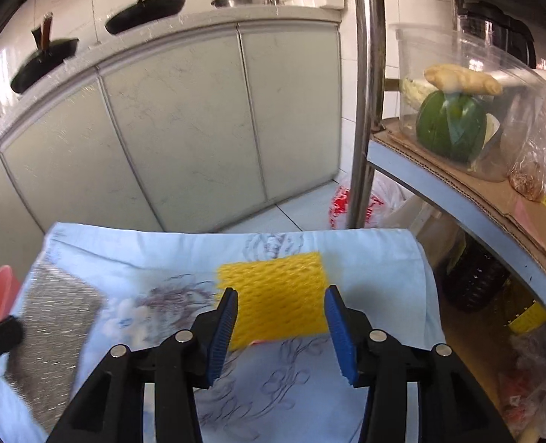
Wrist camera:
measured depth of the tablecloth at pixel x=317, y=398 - 0.11 metres
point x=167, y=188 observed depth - 0.67 metres
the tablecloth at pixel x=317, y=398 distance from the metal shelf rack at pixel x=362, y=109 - 0.33 metres
